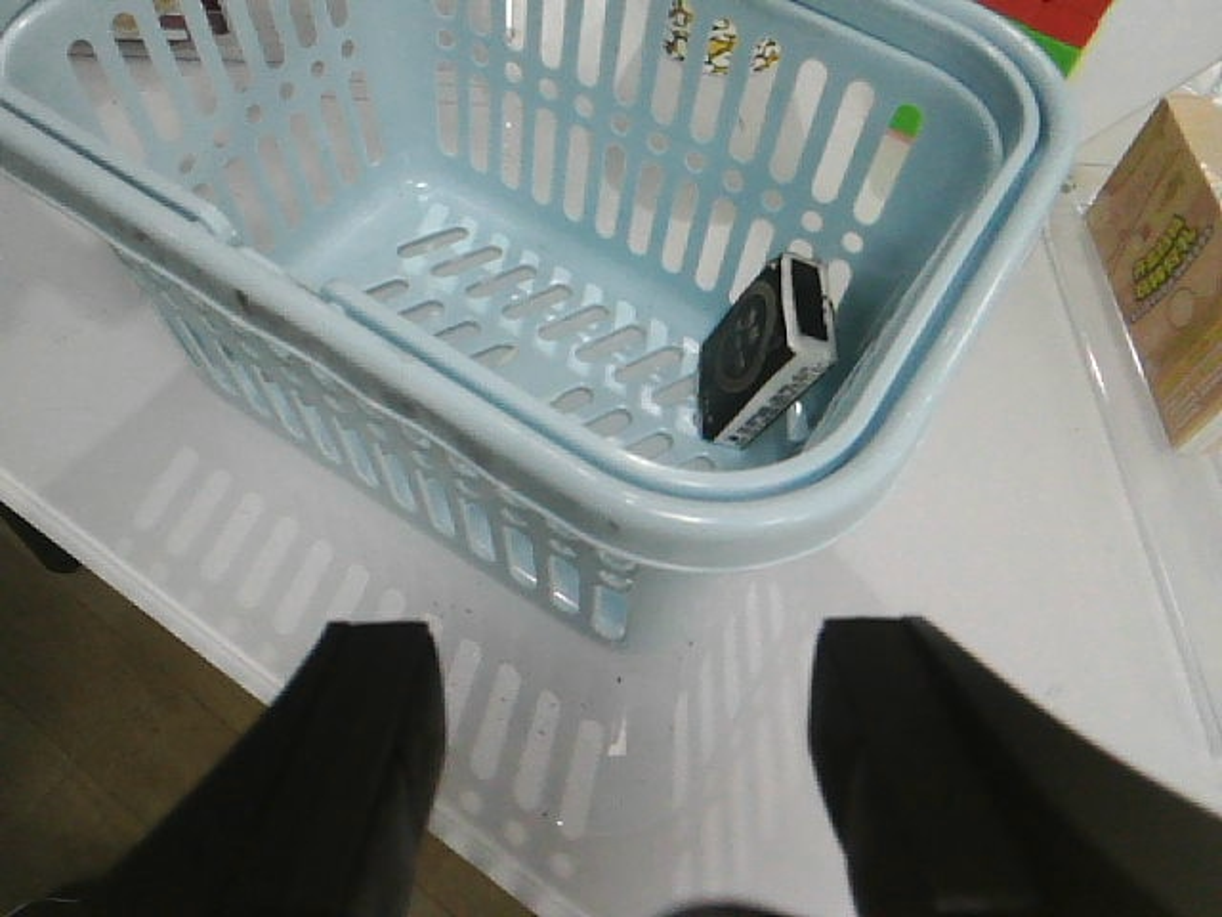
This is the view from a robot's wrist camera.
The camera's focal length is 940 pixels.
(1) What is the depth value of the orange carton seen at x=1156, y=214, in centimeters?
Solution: 46.7
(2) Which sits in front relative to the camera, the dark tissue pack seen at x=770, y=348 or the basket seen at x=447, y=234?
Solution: dark tissue pack
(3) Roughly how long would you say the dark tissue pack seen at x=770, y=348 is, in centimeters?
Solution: 8.2
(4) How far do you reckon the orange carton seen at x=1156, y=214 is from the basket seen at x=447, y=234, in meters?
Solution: 0.353
